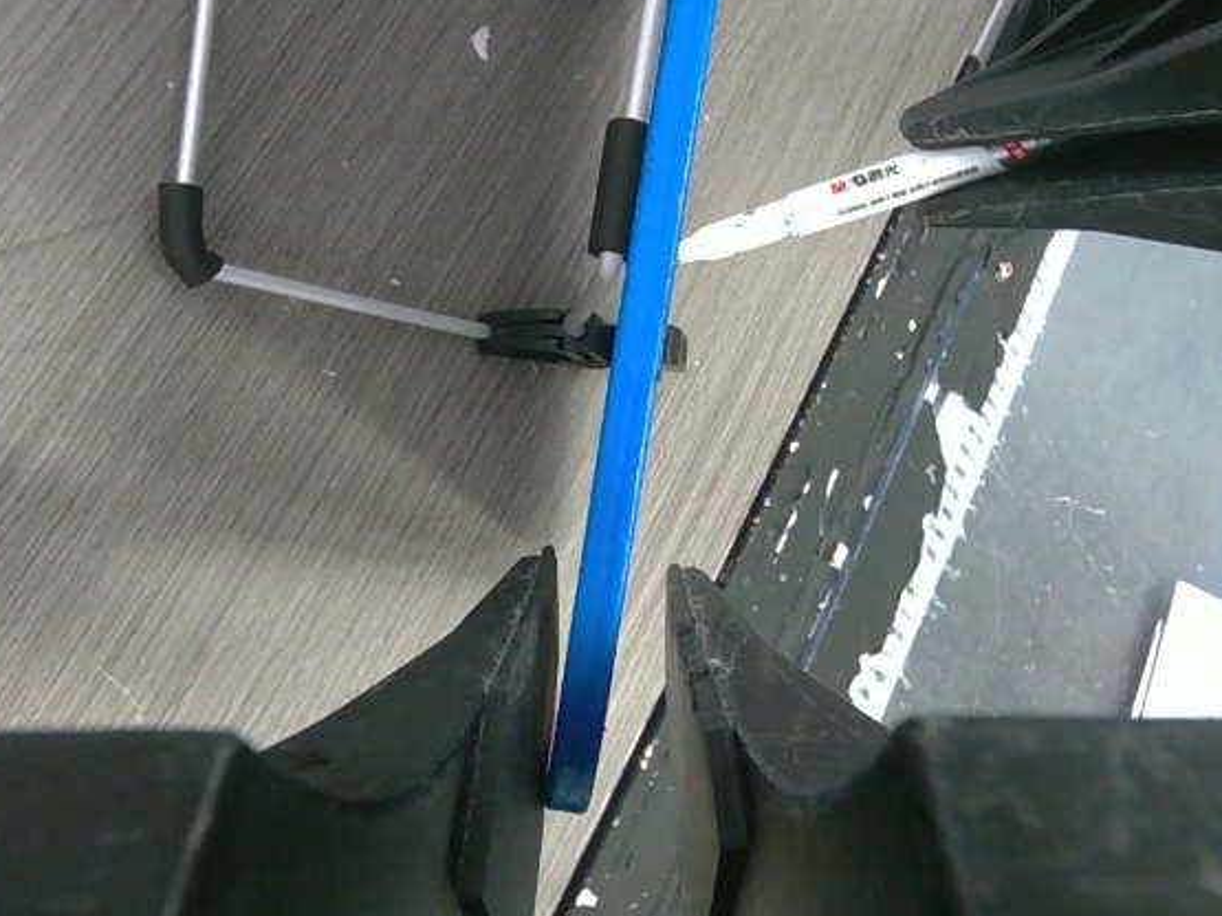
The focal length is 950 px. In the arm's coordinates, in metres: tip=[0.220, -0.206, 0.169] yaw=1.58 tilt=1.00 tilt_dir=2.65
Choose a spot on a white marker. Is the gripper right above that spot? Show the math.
White marker: at (923, 172)
Spot straight below the gripper: (289, 506)
Gap right in the picture ≈ 0.089 m
Gap up in the picture ≈ 0.078 m
Picture right, in the arm's axes = (cos(yaw), sin(yaw)) = (cos(1.58), sin(1.58)) = (-0.009, 1.000)
Picture up, in the arm's axes = (-sin(yaw), cos(yaw)) = (-1.000, -0.009)
Move = gap right · picture right + gap up · picture up = 0.089 · (-0.009, 1.000) + 0.078 · (-1.000, -0.009) = (-0.079, 0.088) m
Goal = tip + move = (0.220, -0.206) + (-0.079, 0.088) = (0.141, -0.118) m
Length of the move = √((-0.079)² + 0.088²) = 0.118 m
Lined up (within 0.02 m)? 0.118 ≥ 0.02, so no
